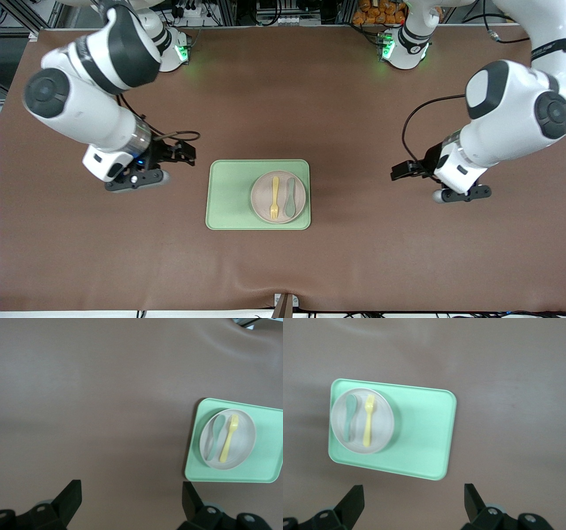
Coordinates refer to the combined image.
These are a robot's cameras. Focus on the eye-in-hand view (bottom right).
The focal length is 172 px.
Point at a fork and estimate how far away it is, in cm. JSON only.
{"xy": [369, 421], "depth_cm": 51.5}
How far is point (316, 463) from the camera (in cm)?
57.1
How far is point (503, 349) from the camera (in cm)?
44.5
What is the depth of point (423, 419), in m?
0.50
